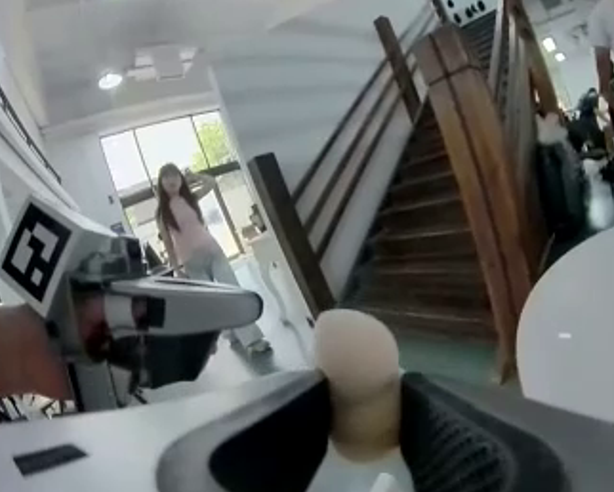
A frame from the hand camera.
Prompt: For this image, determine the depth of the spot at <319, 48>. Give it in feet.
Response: 7.4 feet

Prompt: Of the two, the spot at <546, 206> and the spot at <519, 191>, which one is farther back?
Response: the spot at <546, 206>

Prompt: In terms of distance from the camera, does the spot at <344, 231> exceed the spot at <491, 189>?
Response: yes

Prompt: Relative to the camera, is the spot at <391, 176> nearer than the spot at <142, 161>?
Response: yes

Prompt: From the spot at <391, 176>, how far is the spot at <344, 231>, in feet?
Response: 2.6 feet

